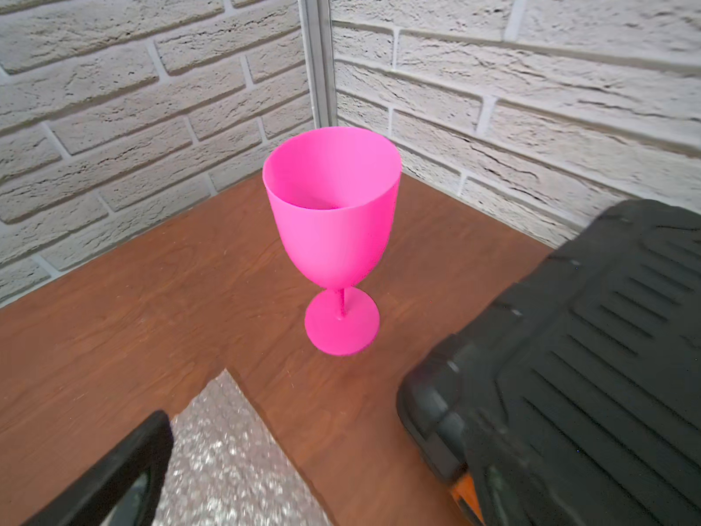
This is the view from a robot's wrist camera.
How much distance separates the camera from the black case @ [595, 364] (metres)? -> The camera is 0.181 m from the black case @ [595, 364].
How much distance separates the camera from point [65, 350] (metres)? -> The camera is 0.286 m from point [65, 350].
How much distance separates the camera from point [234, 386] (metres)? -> The camera is 0.250 m from point [234, 386].
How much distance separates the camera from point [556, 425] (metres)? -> The camera is 0.161 m from point [556, 425].
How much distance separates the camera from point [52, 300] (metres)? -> The camera is 0.326 m from point [52, 300].
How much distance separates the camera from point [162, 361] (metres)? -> The camera is 0.272 m from point [162, 361].
